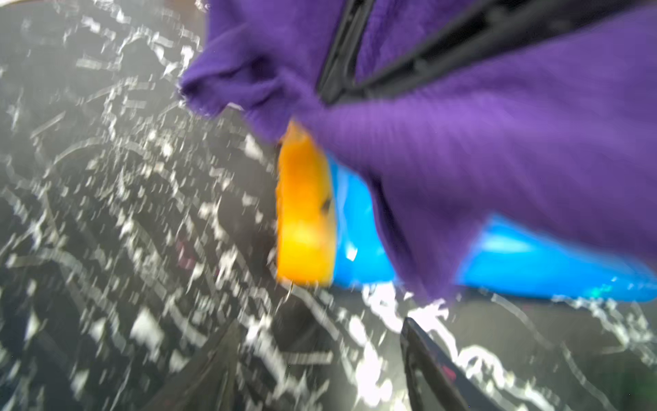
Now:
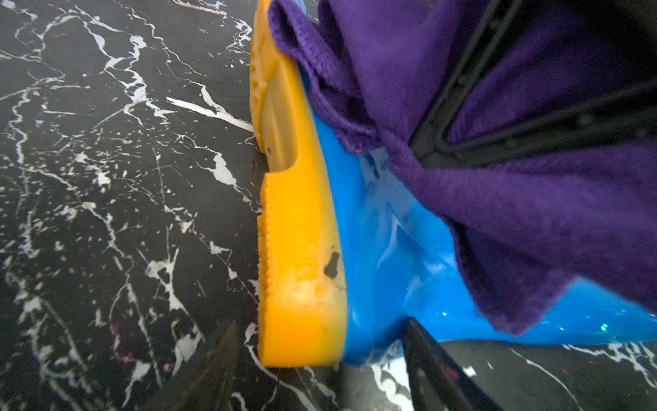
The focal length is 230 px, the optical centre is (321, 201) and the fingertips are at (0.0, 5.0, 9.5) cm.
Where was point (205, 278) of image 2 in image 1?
[240, 217]
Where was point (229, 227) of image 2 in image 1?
[257, 186]
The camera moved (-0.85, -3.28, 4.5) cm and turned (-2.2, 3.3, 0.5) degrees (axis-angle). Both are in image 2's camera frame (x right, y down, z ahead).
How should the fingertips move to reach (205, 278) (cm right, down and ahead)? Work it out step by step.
Match in image 1: (240, 217)
Lens distortion: small
Corrected for the turn = (240, 217) rotated by (2.2, -3.3, -0.5) degrees = (225, 209)
Shift in y = 209 - 278 = -69 px
Pixels from centre = 209 - 201 = 8 px
Depth = (focal length × move down - pixels from centre × move ahead) / shift = (230 × (-3.28) - 8 × 4.5) / (-69) = (-754.4 - 36) / (-69) = -790.4 / (-69) = 11.5 cm
Right of the camera ≈ -5.8 cm
Down from the camera ≈ 3.6 cm
Offset = (right, down, depth) - fingertips = (-5.8, 3.6, 11.5) - (0.0, 5.0, 9.5) = (-5.8, -1.4, 2.0) cm
Between the fingers? no
